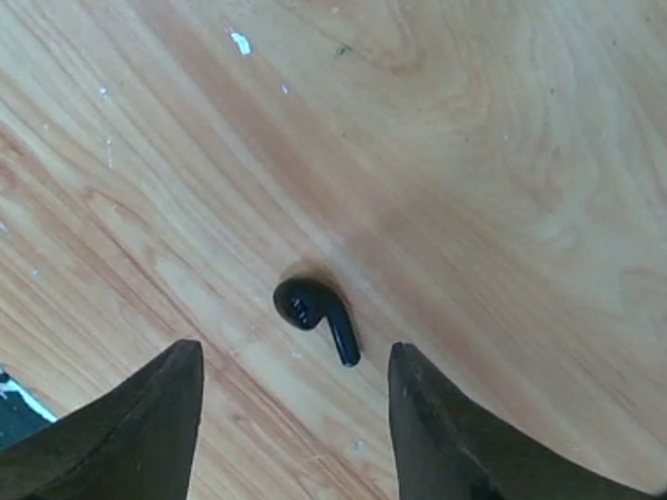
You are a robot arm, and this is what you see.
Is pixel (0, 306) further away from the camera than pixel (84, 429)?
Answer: yes
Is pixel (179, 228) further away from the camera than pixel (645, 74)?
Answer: yes
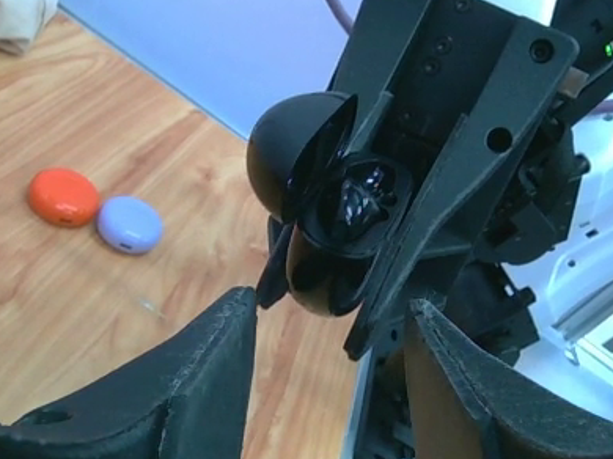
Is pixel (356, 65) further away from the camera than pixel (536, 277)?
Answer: no
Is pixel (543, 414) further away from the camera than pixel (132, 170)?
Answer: no
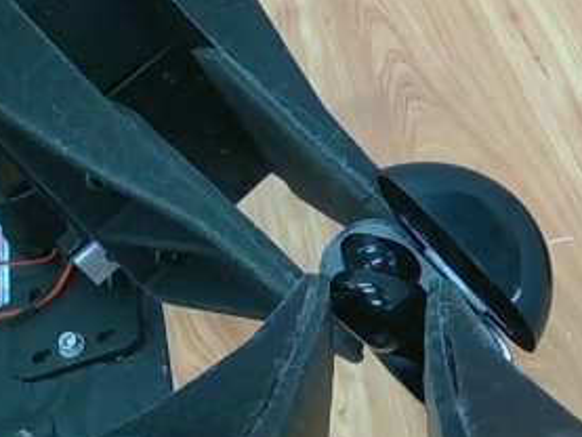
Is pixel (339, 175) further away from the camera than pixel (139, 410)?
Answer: no
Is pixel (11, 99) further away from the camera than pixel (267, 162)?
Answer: no
